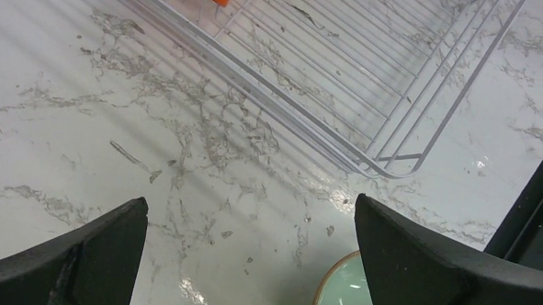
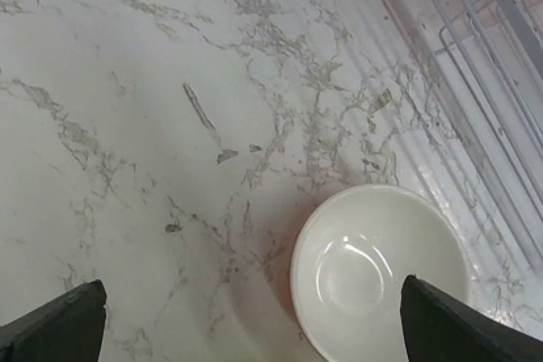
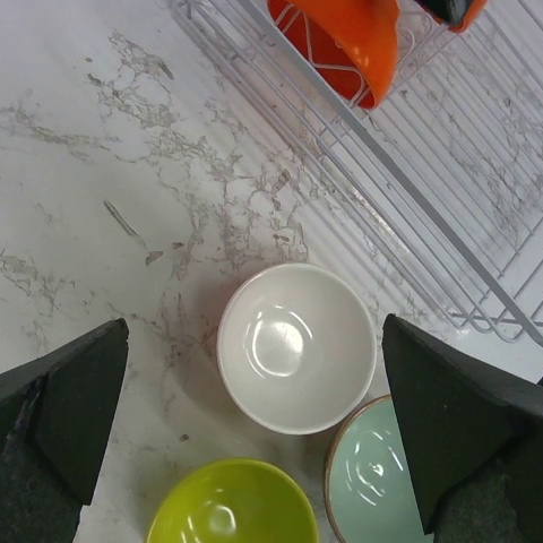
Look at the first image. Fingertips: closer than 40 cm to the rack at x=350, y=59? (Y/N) Y
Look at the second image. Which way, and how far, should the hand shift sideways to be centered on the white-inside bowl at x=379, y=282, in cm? right: 8.4
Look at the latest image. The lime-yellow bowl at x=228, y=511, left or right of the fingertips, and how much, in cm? left: 1.9
